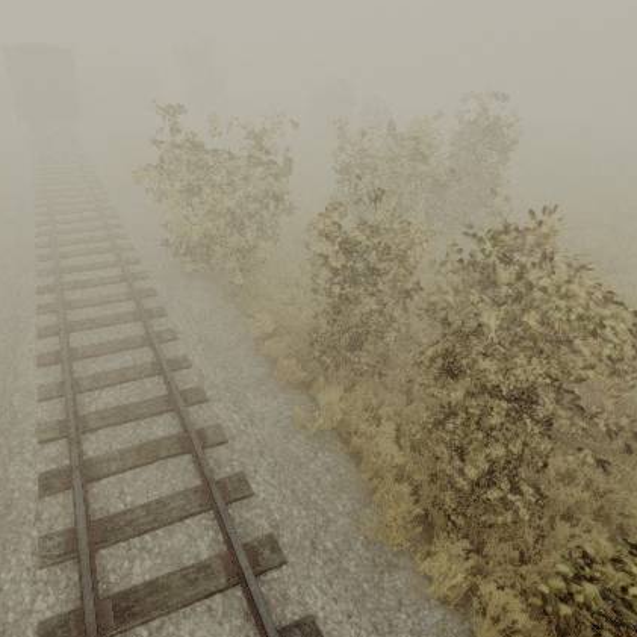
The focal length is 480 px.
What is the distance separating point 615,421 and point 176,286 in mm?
9516

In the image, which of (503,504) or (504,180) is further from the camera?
(504,180)

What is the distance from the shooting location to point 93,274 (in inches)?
468

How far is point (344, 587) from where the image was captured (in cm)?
543

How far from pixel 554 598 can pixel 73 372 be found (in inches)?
302

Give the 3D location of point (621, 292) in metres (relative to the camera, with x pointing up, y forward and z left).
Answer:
(0.69, 13.01, -7.93)

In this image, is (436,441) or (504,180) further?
(504,180)

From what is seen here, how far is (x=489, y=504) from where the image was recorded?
6.76 meters

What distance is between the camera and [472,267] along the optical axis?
8.01 m

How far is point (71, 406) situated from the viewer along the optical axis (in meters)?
7.24

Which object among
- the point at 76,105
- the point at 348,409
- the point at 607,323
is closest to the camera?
the point at 607,323

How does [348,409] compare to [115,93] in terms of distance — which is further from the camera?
[115,93]

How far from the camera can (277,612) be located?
5045 mm

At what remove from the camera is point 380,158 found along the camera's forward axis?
13309 millimetres

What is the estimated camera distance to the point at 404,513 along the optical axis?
18.5 feet

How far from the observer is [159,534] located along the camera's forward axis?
5.72 metres

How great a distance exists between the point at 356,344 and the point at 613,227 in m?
15.1

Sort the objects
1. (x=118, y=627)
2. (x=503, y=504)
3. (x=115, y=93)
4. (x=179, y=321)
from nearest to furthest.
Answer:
(x=118, y=627), (x=503, y=504), (x=179, y=321), (x=115, y=93)

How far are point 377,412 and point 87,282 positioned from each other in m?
7.51
